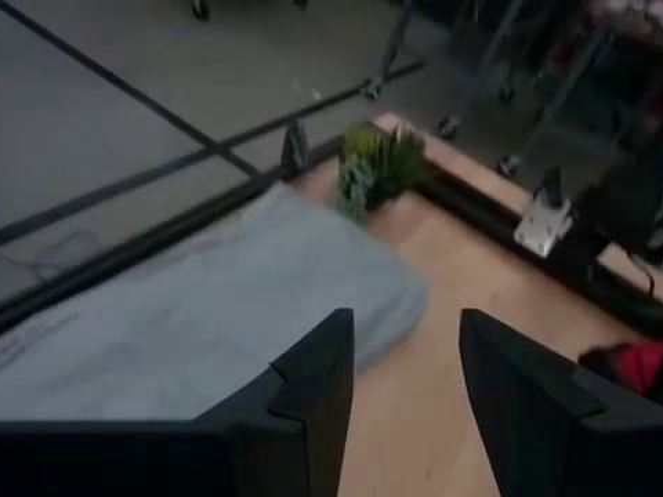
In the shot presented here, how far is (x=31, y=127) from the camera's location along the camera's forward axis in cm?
199.0

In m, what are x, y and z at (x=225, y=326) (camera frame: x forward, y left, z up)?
(0.394, 0.090, -0.067)

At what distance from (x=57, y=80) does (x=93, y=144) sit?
21.00 inches

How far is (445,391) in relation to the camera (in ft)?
1.417

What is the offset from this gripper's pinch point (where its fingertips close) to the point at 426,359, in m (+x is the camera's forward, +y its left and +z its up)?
(0.346, -0.078, -0.095)

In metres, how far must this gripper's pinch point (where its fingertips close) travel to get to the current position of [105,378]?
0.311

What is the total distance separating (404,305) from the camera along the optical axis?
0.458m

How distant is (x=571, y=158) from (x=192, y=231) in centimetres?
308.4

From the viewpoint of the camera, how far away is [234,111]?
245.8cm

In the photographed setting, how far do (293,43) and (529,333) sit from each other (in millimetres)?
3253

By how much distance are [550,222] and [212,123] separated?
199.6 centimetres

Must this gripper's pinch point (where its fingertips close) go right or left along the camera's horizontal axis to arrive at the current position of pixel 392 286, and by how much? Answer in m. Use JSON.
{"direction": "right", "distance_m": 0.046}

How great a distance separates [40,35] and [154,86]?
696 millimetres

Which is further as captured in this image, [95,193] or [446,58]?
[446,58]

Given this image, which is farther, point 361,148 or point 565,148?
point 565,148

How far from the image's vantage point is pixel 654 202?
1.615 feet

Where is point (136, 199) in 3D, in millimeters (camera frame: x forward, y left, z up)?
(1837, 769, 193)

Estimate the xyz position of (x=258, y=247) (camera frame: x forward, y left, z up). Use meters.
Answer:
(0.484, 0.076, 0.001)

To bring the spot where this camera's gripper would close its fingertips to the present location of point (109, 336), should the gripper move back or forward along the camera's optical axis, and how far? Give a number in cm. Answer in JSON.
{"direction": "forward", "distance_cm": 25.9}

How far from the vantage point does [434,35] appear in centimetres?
357.4

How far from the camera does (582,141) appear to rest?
9.279 ft

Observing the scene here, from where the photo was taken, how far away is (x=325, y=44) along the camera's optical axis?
3.434 meters

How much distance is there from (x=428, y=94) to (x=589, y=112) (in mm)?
1151

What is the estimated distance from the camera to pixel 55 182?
1800 mm

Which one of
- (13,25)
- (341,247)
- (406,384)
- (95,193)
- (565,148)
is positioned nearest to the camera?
(406,384)

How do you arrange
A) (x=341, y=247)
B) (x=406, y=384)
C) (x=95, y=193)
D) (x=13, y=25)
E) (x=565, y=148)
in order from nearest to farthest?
1. (x=406, y=384)
2. (x=341, y=247)
3. (x=95, y=193)
4. (x=13, y=25)
5. (x=565, y=148)

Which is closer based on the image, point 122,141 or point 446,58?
point 122,141
